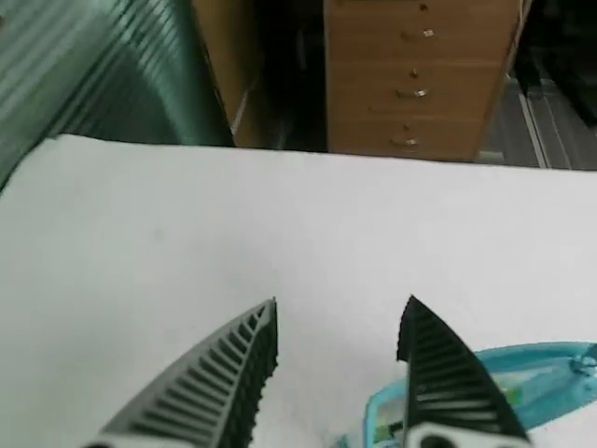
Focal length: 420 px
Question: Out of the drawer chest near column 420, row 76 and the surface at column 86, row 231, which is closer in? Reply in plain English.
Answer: In the comparison between the drawer chest near column 420, row 76 and the surface at column 86, row 231, the closer to the camera is the surface at column 86, row 231.

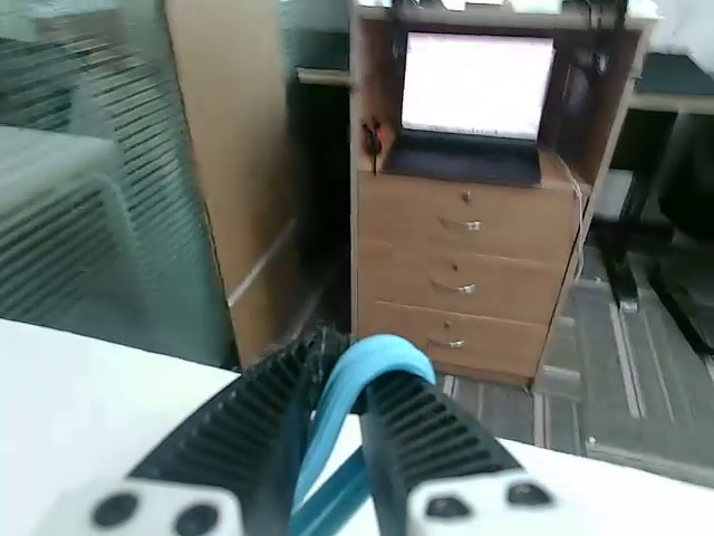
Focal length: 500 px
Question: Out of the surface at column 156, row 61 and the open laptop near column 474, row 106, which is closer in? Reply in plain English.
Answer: In the comparison between the surface at column 156, row 61 and the open laptop near column 474, row 106, the closer to the camera is the surface at column 156, row 61.

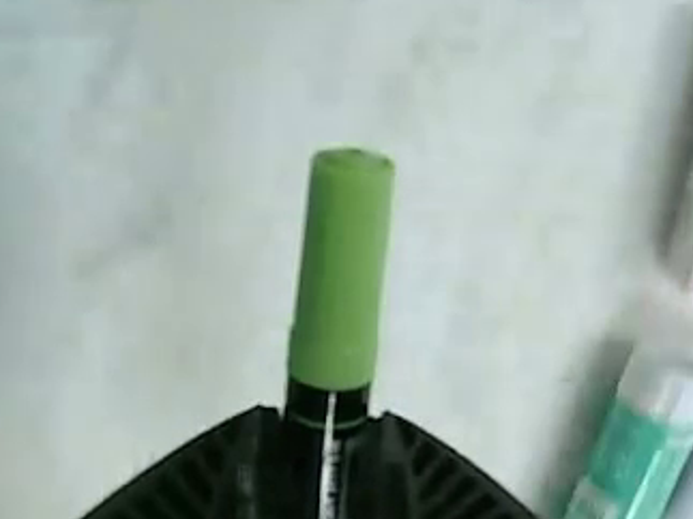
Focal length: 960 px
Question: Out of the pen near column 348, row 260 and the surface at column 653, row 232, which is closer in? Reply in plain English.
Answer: In the comparison between the pen near column 348, row 260 and the surface at column 653, row 232, the closer to the camera is the pen near column 348, row 260.

